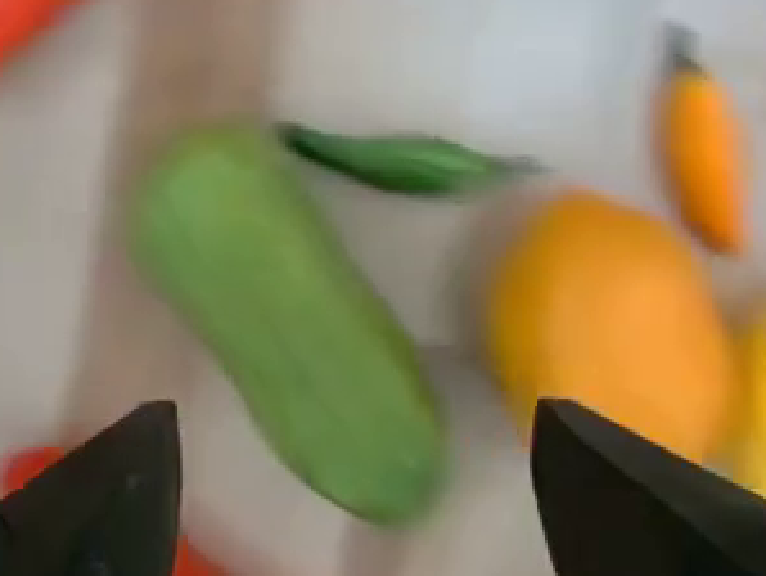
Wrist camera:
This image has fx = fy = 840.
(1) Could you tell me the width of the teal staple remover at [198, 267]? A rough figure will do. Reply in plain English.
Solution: This image doesn't seem to have a teal staple remover in it.
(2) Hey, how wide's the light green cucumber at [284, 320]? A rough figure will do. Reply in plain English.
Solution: I'd put it at 4 centimetres.
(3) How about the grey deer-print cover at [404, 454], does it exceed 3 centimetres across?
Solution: I can't spot any grey deer-print cover.
